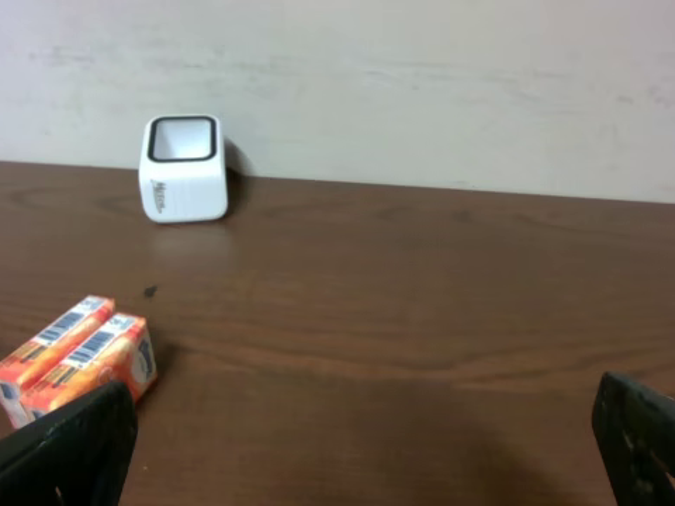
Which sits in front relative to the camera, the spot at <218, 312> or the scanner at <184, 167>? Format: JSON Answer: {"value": "spot at <218, 312>"}
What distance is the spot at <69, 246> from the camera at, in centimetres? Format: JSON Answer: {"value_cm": 45.9}
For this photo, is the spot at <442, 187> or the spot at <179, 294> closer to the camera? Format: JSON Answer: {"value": "spot at <179, 294>"}
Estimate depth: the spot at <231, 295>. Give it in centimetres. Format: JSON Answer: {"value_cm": 39.7}
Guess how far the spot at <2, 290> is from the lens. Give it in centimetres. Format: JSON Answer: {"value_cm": 39.7}
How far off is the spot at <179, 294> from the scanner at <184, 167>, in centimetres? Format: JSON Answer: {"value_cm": 15.4}
